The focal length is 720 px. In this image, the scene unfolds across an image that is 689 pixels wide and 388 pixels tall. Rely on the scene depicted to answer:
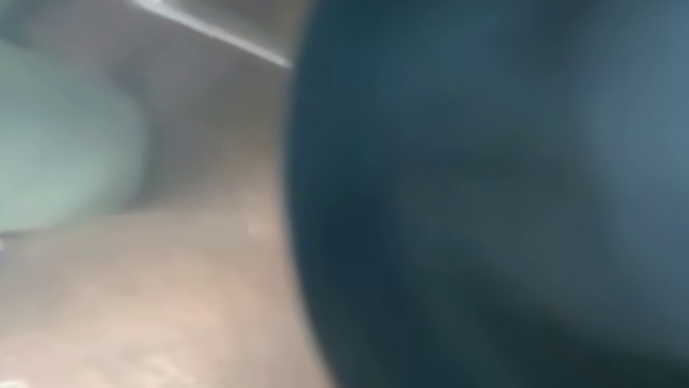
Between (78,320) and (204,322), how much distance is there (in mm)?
71

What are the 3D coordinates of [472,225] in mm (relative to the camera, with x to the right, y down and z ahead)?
(34, 8, 185)

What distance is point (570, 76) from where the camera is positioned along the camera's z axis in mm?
183

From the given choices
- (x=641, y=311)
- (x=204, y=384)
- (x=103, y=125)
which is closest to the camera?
(x=641, y=311)

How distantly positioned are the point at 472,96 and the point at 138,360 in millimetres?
185

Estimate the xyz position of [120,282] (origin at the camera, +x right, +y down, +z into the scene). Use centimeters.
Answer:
(-9.0, 3.6, 30.4)

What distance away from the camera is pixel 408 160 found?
0.620 feet

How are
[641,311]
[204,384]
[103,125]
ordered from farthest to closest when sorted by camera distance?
[103,125] > [204,384] > [641,311]

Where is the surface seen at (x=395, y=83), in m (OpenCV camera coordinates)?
(0.014, -0.029, 0.190)

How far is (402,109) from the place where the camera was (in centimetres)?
19.0

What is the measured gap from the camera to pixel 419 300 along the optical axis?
7.12 inches

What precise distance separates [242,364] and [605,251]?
147 mm

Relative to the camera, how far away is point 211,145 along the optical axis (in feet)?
0.913

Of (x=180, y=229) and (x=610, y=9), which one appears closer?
(x=610, y=9)

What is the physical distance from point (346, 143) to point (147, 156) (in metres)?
0.132

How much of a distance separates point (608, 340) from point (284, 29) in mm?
155

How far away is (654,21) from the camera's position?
0.173m

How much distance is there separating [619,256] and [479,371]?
0.046 m

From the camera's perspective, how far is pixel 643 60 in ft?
0.574

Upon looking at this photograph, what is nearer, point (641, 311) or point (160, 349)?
point (641, 311)

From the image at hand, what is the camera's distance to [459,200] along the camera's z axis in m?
0.187

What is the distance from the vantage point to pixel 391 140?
190mm

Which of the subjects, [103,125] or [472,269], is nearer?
[472,269]
